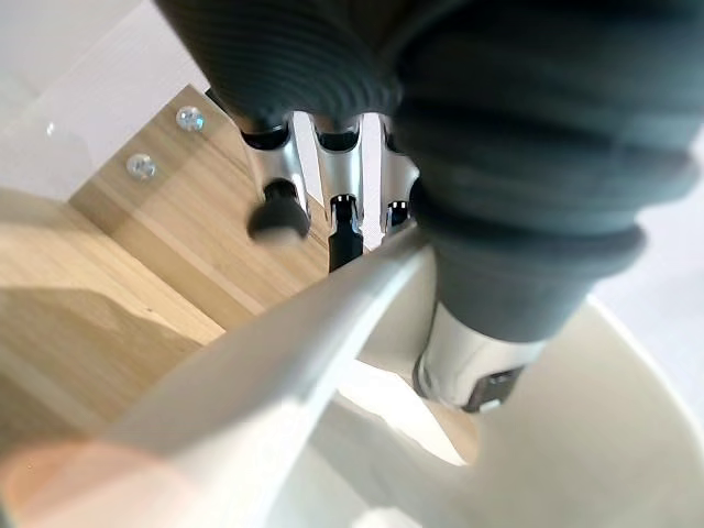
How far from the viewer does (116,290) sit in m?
0.09

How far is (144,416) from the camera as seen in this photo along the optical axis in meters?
0.06

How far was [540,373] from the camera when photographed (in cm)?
9.9

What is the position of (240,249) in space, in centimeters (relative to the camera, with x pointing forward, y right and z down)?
(10.2, -3.8, -0.7)

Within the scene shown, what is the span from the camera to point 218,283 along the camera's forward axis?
0.10 metres

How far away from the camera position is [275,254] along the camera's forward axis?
4.14 inches

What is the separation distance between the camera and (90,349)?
0.07 m

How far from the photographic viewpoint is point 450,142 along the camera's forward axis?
0.05 m

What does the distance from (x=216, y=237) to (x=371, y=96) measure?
64mm

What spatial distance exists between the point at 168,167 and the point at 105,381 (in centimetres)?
6.1

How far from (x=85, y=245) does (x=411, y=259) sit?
0.09 meters

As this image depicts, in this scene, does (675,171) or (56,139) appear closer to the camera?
(675,171)

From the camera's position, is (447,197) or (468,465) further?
(468,465)

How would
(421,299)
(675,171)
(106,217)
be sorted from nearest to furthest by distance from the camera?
(675,171) → (421,299) → (106,217)

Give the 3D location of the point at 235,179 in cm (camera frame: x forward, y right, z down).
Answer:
(10.2, -3.9, -2.9)

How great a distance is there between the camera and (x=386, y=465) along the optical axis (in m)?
0.11

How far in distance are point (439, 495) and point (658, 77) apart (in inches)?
5.05

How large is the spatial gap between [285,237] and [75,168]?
0.271 ft

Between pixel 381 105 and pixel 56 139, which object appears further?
pixel 56 139

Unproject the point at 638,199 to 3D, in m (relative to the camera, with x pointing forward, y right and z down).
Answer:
(0.049, 0.041, -0.011)

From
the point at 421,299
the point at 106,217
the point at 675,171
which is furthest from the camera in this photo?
the point at 106,217

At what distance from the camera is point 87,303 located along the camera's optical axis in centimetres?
7.9

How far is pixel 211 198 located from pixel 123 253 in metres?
0.03
